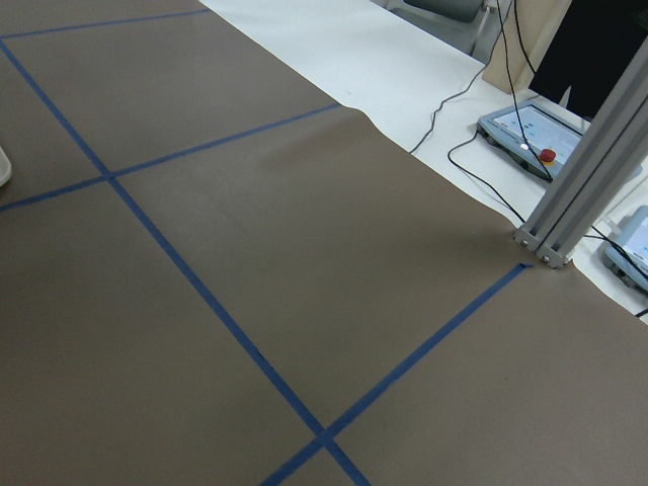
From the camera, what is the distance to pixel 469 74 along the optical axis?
1238 millimetres

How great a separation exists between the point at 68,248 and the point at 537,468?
1.641 feet

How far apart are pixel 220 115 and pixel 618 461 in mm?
645

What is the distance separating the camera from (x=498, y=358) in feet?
1.598

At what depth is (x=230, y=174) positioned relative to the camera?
61.7 centimetres

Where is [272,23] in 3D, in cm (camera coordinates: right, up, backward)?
(-13.9, 57.9, -124.5)

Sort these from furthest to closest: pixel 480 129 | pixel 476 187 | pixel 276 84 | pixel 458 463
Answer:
pixel 480 129, pixel 476 187, pixel 276 84, pixel 458 463

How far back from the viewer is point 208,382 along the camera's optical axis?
41.4cm

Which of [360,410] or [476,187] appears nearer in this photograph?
[360,410]

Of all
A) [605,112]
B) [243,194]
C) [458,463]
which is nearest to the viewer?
[458,463]

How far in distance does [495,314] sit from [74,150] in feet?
1.817

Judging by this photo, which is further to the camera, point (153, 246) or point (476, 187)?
point (476, 187)

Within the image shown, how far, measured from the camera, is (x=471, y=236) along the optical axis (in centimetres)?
61.6

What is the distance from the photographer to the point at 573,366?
498 millimetres

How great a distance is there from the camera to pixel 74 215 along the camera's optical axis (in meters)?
0.521

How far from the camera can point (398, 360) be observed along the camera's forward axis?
0.464m

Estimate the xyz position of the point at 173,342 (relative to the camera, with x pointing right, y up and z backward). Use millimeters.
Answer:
(-141, -94, -434)

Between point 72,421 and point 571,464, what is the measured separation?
1.411 ft

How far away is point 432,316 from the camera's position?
51.1 centimetres

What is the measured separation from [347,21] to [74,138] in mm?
966

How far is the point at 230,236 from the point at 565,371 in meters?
0.392

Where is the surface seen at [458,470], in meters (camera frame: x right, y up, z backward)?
(0.113, -0.195, -0.399)
